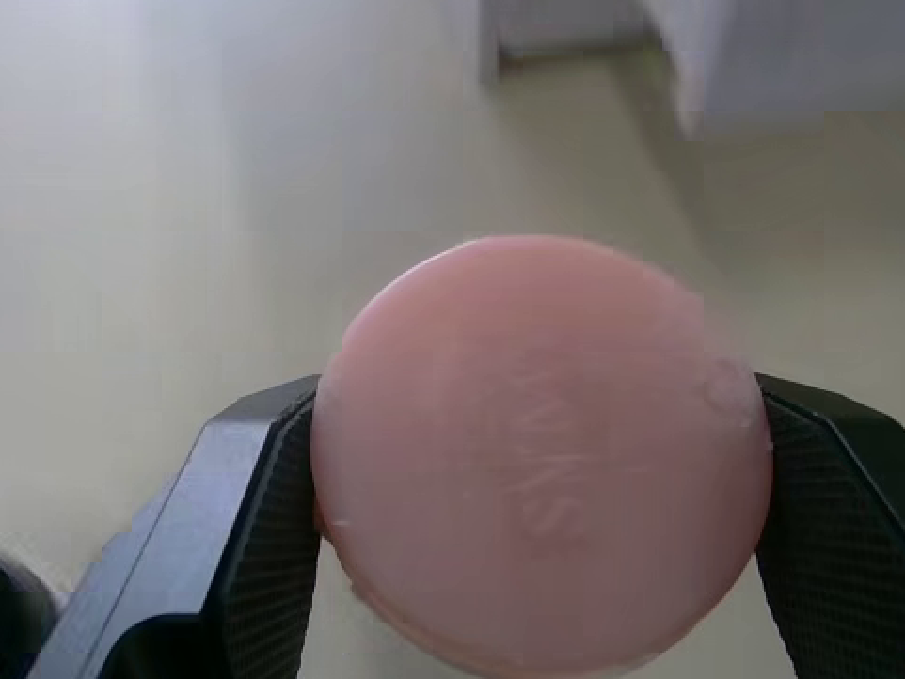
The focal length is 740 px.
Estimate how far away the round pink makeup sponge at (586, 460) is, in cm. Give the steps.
Actual size ≈ 5.3 cm
Edges: (313, 460), (770, 460)
Apparent size = 770 − 313 = 457 px
Distance = focal length × actual size / apparent size = 740 × 5.3 / 457 = 8.6 cm
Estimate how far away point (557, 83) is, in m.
0.186
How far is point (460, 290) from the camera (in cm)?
9.1
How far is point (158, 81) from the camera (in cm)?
18.9
